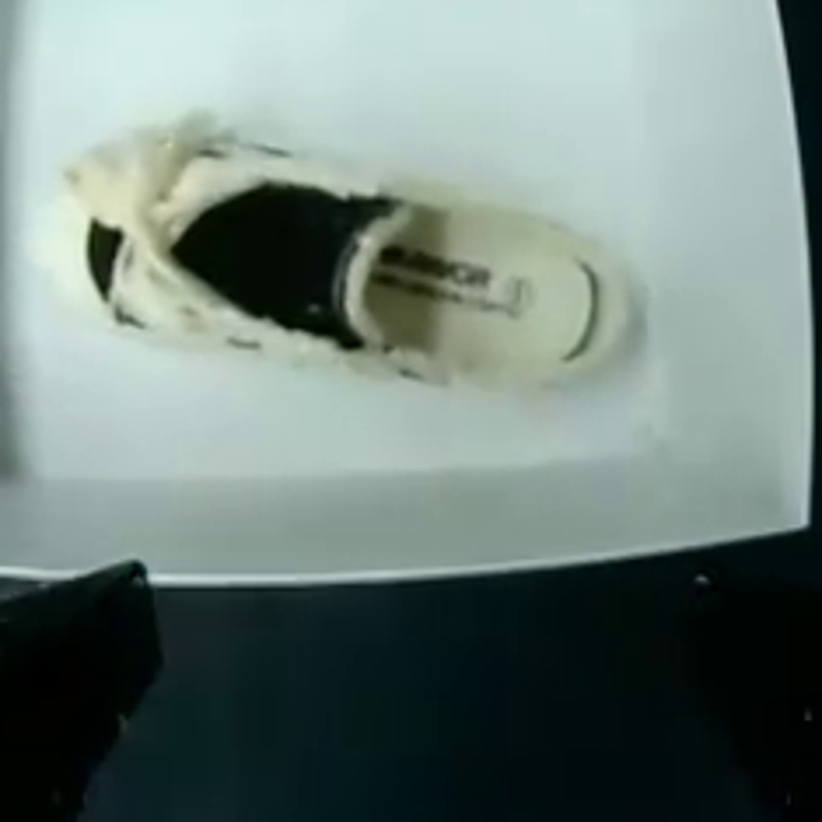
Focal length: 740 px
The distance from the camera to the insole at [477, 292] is 31.7 centimetres.
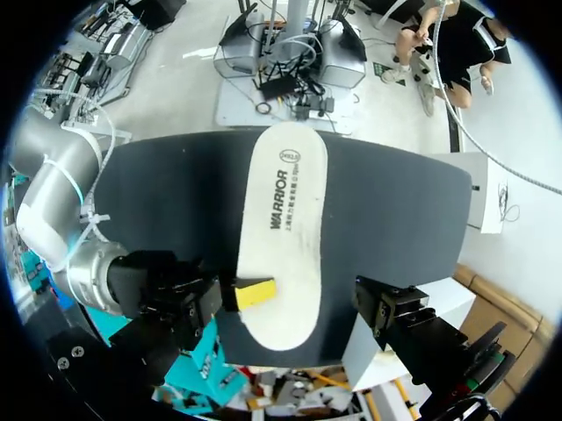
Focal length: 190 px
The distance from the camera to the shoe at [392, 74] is 89.5 centimetres.
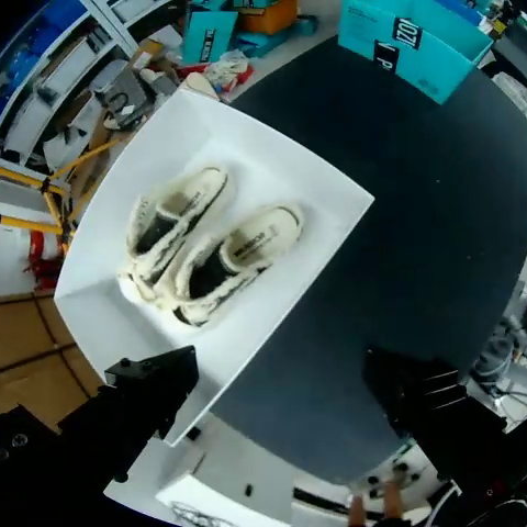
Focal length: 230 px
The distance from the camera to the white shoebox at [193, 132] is 31.6 centimetres.
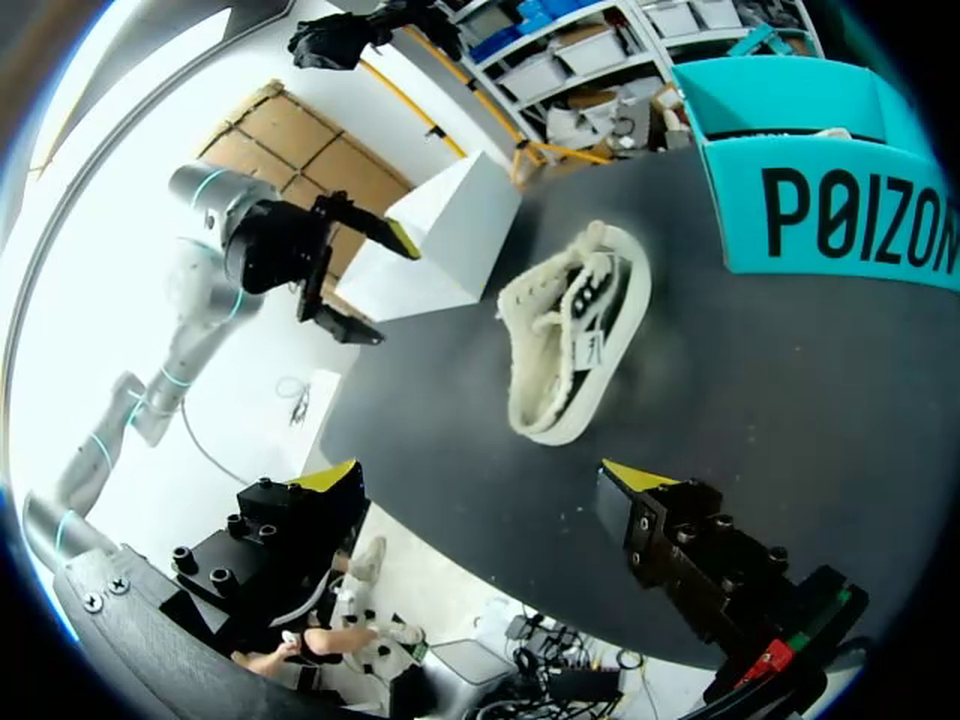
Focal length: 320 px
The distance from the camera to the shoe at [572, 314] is 26.2 centimetres.
